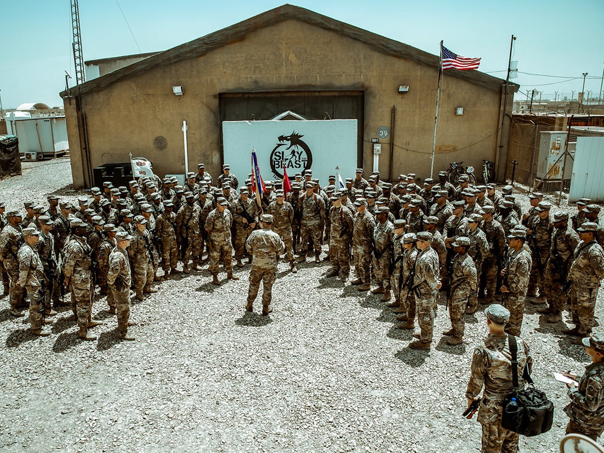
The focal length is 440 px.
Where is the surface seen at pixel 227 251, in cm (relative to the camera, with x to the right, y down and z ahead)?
(-180, 61, 1054)

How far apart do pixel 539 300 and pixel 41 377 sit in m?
9.27

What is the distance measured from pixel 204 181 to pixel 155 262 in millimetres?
3831

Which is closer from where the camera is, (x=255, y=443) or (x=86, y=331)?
(x=255, y=443)

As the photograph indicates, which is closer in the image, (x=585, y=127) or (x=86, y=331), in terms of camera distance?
(x=86, y=331)

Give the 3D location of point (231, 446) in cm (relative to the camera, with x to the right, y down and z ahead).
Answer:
(-86, 268, 530)

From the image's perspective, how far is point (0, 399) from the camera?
6.18m

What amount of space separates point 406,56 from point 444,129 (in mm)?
3548

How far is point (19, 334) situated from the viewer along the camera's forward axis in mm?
7862

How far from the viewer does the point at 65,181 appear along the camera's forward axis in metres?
22.4

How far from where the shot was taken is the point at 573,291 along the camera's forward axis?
7.89m

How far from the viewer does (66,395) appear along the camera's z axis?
625cm

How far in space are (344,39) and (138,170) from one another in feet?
33.6

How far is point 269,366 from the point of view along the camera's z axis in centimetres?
688

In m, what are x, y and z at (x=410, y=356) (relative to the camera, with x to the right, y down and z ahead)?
(1.75, 2.11, 7.12)

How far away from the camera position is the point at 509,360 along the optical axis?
4677 millimetres

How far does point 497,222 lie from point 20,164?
27.0 meters

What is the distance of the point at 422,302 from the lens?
724 cm

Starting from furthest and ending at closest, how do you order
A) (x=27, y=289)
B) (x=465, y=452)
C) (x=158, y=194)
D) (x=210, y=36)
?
1. (x=210, y=36)
2. (x=158, y=194)
3. (x=27, y=289)
4. (x=465, y=452)

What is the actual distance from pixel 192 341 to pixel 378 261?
421cm

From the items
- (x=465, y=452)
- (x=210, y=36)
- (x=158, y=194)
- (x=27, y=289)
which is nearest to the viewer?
(x=465, y=452)

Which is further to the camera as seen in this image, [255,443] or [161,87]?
[161,87]

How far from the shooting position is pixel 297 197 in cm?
1209
